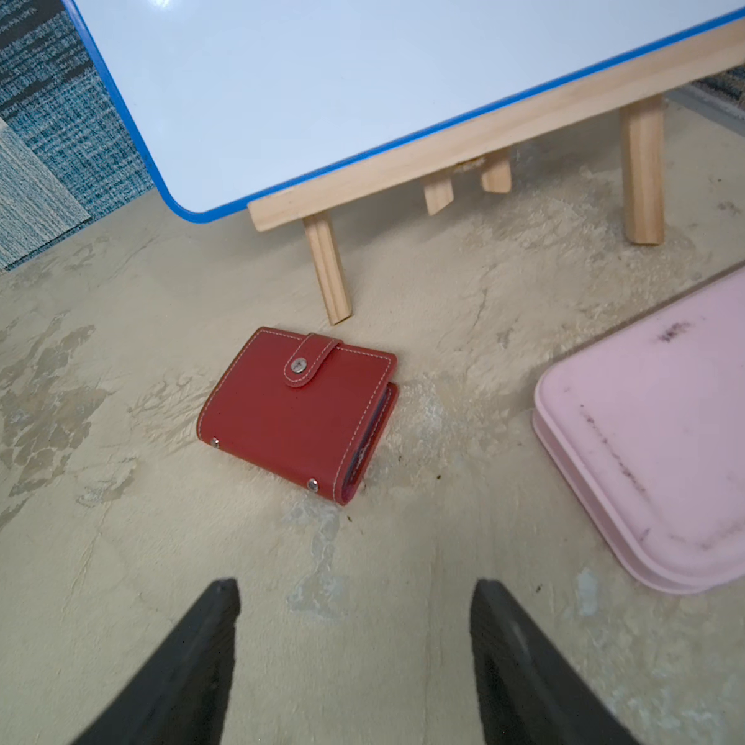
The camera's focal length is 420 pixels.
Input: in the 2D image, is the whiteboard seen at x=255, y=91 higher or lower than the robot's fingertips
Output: Higher.
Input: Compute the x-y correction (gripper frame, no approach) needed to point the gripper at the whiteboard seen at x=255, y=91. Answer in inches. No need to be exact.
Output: Left 2 inches / up 4 inches.
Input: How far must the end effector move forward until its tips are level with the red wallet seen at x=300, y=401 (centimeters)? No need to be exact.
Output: 14 centimeters.
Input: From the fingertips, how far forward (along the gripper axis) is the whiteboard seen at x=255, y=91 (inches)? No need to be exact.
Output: 7 inches.
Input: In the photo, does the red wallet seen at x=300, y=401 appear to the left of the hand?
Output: Yes.
